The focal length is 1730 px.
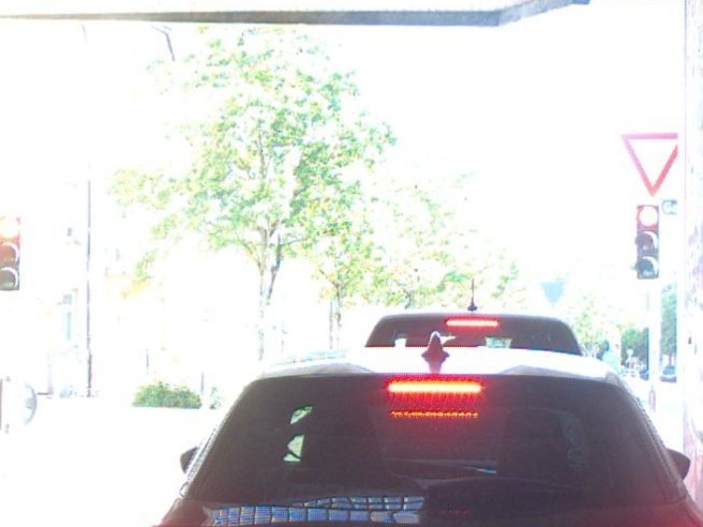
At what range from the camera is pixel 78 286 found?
60.8 metres

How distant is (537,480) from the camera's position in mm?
4425

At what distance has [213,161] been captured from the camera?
2153 inches

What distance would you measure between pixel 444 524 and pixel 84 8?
1385 cm

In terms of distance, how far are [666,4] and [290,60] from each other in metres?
38.8

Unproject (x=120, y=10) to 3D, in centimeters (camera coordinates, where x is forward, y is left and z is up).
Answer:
(1765, 228, 239)

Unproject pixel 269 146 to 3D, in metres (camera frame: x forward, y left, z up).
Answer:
(55.01, 2.53, 3.51)

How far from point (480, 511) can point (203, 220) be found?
51142mm

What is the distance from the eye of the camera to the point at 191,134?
60913 millimetres

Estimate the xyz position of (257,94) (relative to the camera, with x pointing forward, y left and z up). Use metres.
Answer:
(53.96, 2.82, 4.91)

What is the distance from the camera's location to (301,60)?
5521cm

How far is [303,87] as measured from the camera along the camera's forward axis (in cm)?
5791

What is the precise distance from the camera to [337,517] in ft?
14.0

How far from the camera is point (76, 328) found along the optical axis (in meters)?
60.9

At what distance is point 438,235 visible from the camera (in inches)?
3078
